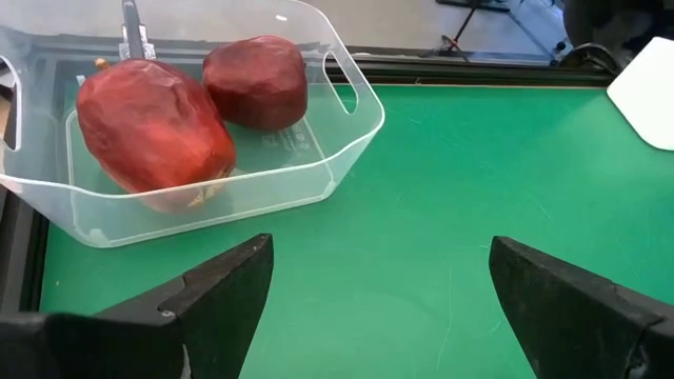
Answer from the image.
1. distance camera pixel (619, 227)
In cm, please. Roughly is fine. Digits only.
37
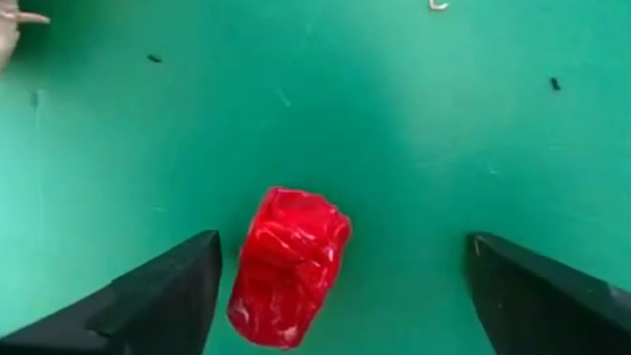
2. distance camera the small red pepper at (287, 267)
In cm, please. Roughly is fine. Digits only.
9
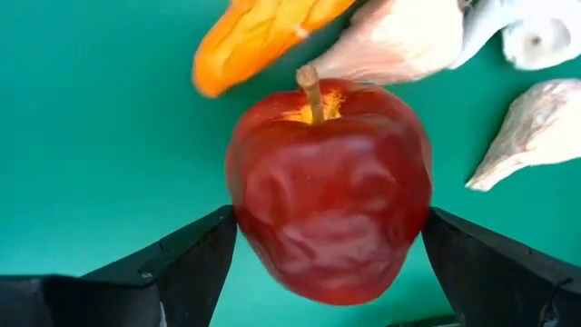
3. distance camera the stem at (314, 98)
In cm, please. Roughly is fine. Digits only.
9
